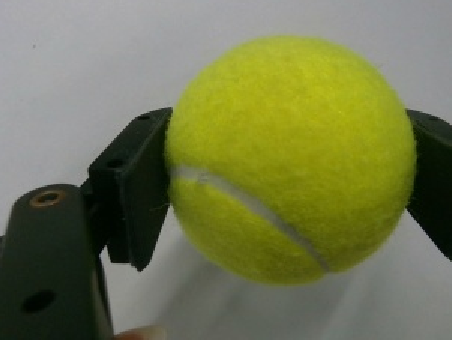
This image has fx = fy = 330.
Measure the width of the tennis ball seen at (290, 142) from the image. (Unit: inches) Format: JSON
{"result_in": 2.6}
